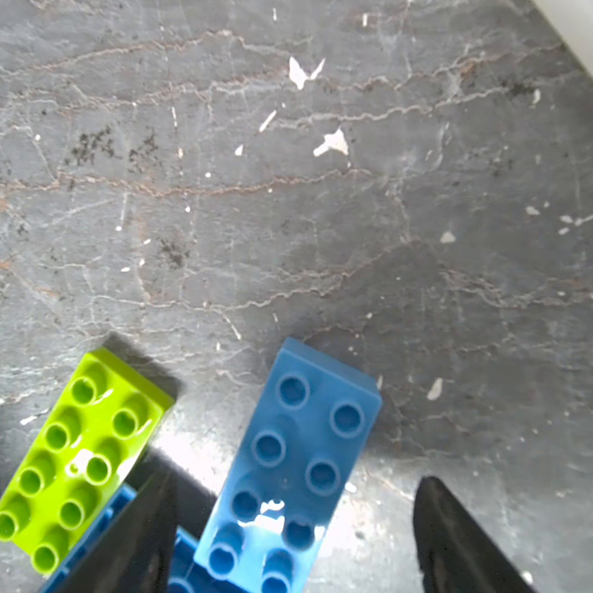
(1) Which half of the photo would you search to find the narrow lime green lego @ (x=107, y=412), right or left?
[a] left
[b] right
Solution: [a] left
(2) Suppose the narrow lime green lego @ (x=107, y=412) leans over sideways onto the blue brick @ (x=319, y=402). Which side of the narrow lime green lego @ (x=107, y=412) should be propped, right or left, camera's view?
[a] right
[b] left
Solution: [a] right
